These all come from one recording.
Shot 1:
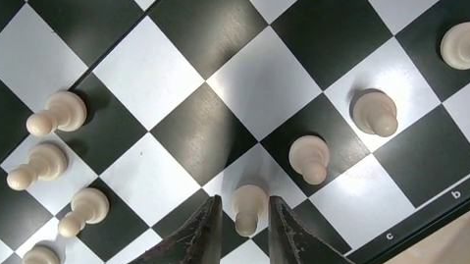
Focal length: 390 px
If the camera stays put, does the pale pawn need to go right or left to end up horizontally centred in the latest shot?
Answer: right
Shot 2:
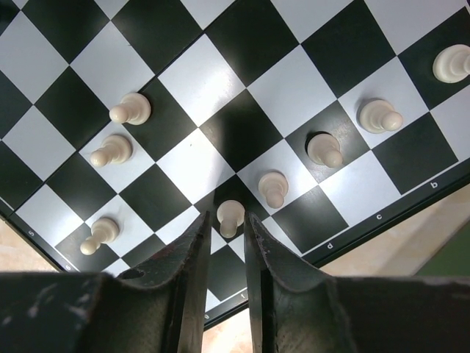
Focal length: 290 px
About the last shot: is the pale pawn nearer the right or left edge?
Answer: left
